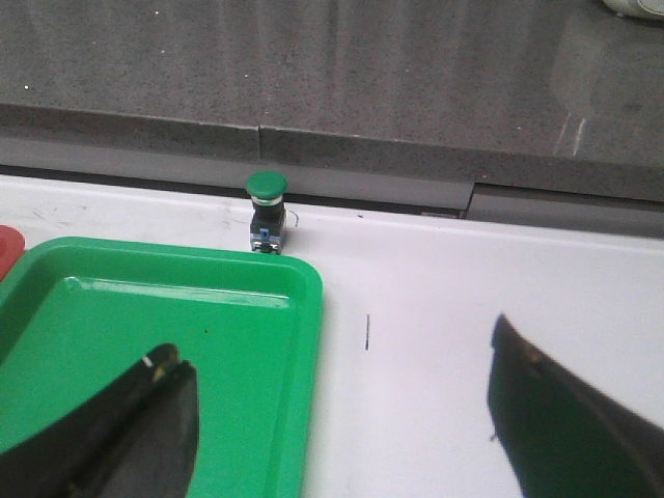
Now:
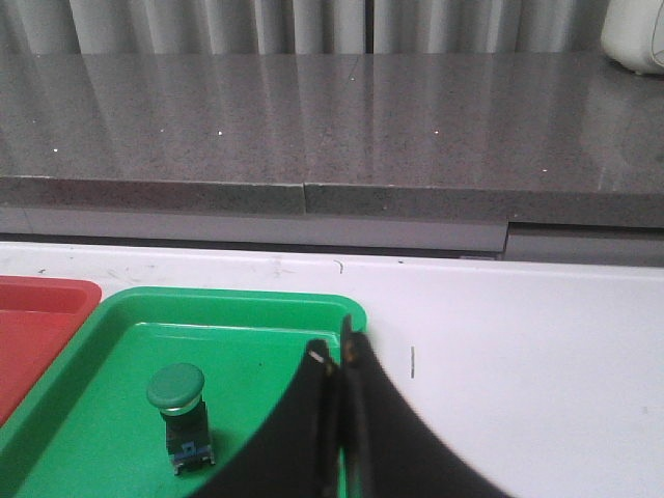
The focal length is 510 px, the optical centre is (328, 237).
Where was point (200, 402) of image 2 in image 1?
hidden
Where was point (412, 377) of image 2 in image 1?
[366, 348]
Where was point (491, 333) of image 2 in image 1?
[448, 302]
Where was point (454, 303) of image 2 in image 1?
[413, 266]
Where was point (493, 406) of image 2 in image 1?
[446, 383]
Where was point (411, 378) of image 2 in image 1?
[365, 350]
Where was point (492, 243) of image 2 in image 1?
[456, 200]
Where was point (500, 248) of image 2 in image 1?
[464, 206]
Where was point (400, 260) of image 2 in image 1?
[360, 214]
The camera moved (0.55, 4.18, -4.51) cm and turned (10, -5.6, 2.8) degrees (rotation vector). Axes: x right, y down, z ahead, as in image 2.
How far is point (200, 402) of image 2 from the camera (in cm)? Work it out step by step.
In image 1: hidden, so can't triangulate
Depth by eye ~ 35.3 cm
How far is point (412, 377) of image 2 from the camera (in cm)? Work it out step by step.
In image 1: (366, 348)
Lens distortion: small
Without the rotation = (366, 348) rotated by (-10, 5.6, -2.8) degrees = (428, 445)
Disparity in y = 445 - 377 = 68 px
Pixels from centre = 445 - 237 = 208 px
Depth = (focal length * move down - pixels from centre * move ahead) / disparity = (510 * 4.18 - 208 * (-4.51)) / 68 = (2131.8 - (-938.08)) / 68 = 3069.88 / 68 = 45.1 cm
